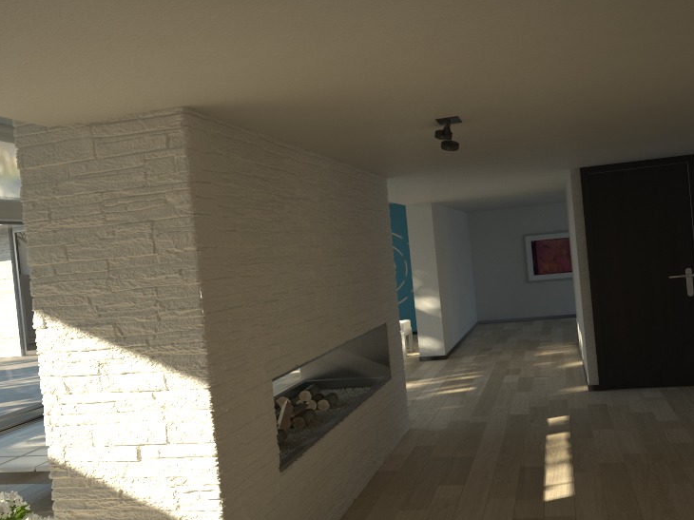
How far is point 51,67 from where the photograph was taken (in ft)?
7.37

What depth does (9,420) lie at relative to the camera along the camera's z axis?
8.20 meters

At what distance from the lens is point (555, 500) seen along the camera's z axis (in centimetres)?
444

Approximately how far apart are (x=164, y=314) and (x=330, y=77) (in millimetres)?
1014

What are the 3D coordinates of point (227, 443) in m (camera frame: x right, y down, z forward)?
(-0.44, 0.67, 3.04)

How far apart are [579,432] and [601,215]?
7.41 feet

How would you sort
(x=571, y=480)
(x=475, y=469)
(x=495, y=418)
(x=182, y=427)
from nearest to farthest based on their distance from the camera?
(x=182, y=427) → (x=571, y=480) → (x=475, y=469) → (x=495, y=418)

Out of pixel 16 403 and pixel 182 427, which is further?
pixel 16 403

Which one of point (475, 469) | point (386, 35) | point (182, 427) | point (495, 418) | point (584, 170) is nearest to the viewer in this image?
point (386, 35)

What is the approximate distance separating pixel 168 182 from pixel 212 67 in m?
0.65

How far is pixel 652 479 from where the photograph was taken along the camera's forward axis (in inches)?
184

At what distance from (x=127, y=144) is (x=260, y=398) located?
1153mm

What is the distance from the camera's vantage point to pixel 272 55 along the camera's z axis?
238cm

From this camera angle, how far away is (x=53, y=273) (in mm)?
3082

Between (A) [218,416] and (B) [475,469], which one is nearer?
(A) [218,416]

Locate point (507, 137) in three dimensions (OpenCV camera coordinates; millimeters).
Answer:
(893, -685, 4792)

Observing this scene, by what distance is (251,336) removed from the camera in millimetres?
3394

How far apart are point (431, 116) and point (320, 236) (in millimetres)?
1063

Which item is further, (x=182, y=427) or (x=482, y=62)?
(x=182, y=427)

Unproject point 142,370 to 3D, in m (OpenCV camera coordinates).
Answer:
(-0.74, 0.40, 3.01)

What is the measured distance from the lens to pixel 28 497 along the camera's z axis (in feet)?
17.8

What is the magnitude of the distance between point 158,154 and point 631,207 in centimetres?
541

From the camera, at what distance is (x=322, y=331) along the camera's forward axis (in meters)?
4.41
